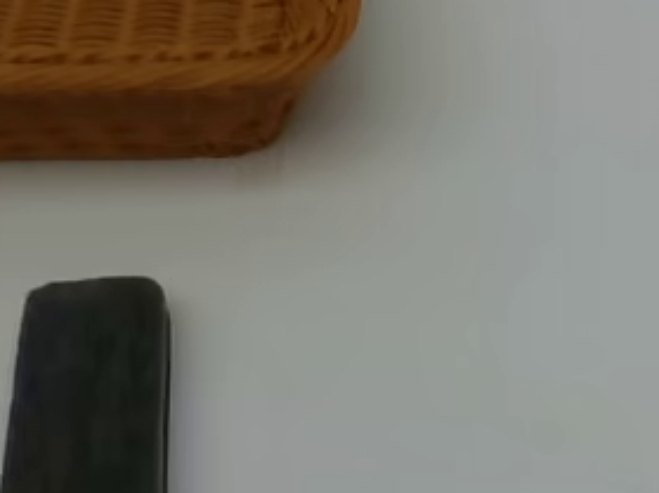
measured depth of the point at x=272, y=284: 511 mm
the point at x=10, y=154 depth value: 551 mm
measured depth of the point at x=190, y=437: 465 mm
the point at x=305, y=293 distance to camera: 508 mm
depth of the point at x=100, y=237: 530 mm
